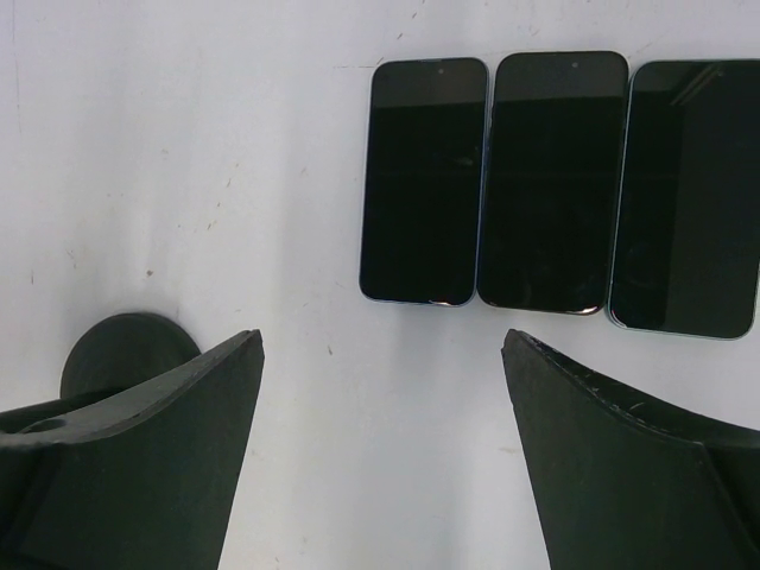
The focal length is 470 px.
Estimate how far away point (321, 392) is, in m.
0.295
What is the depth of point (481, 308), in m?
0.273
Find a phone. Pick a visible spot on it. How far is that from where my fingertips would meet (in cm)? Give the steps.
Where the fingertips would meet: pixel (381, 341), depth ≈ 14.9 cm
Phone: pixel (423, 184), depth ≈ 27.6 cm
Forward = object depth - fingertip depth = 27.6 - 14.9 = 12.7 cm
Right of the fingertips ≈ 2.4 cm
Down from the fingertips ≈ -7.8 cm
Distance = √(forward² + right² + down²) = √(12.7² + 2.4² + (-7.8)²) = 15.1 cm
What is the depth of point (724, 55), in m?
0.246
